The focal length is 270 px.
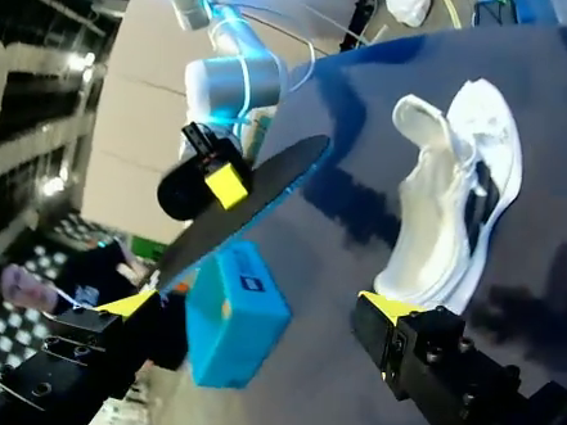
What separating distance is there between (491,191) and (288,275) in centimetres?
49.0

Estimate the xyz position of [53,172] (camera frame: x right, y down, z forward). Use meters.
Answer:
(-5.961, -0.934, 5.148)

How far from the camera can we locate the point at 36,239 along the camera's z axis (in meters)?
5.199

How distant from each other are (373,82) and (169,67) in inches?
74.53

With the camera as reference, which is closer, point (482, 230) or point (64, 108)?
point (482, 230)

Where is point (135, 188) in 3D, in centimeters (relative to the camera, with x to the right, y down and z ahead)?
(-143.5, -22.3, 236.2)

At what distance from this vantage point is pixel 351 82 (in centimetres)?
60.2

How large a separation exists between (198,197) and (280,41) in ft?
6.750

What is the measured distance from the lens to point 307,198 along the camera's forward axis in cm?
65.7

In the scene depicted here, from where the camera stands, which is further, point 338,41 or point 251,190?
point 338,41

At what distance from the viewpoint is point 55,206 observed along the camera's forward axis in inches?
218.50

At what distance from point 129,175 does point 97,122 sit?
607mm

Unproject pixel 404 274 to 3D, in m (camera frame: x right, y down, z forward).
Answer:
(0.126, 0.065, 0.258)

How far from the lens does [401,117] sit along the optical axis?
21.6cm

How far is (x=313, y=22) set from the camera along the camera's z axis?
185.1 cm

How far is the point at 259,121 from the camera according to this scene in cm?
193.0

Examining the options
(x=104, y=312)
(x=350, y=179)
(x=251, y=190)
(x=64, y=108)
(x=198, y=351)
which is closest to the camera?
(x=104, y=312)

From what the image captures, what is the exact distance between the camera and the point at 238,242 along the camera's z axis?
32.45 inches

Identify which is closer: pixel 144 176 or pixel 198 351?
pixel 198 351

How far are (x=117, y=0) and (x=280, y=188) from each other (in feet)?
21.184

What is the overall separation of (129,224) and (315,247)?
2.578 metres

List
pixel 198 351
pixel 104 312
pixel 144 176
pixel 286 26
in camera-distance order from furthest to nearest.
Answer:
1. pixel 144 176
2. pixel 286 26
3. pixel 198 351
4. pixel 104 312

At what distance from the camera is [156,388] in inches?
195.12
